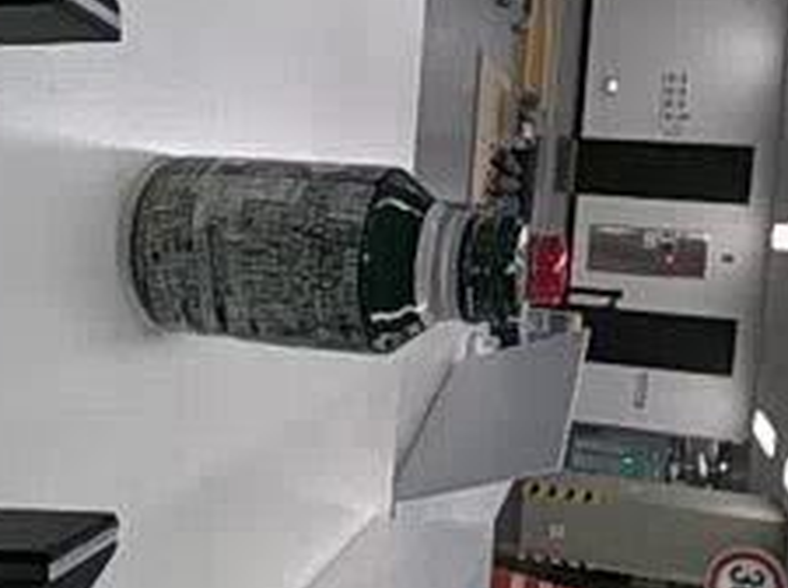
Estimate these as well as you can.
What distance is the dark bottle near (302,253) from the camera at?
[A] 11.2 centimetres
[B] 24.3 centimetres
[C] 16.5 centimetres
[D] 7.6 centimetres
B
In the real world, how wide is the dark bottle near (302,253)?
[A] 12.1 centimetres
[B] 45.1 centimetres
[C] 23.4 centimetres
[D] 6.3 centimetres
D
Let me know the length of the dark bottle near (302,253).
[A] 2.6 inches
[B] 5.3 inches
B
